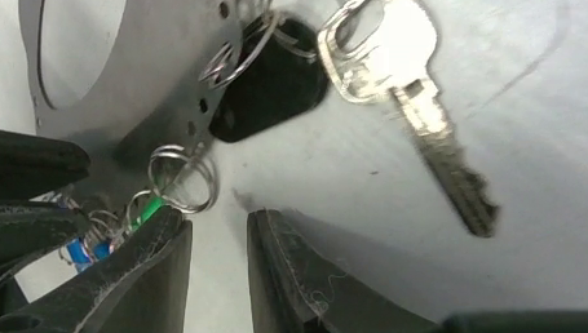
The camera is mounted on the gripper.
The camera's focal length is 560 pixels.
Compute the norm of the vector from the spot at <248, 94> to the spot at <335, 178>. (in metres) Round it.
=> About 0.03 metres
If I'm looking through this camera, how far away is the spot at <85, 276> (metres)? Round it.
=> About 0.09 metres
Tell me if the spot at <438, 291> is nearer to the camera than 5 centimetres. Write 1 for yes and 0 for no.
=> 0
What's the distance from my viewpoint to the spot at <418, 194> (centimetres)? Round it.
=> About 12 centimetres
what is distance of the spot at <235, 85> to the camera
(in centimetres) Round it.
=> About 14 centimetres
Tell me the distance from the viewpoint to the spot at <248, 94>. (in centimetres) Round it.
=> About 14 centimetres
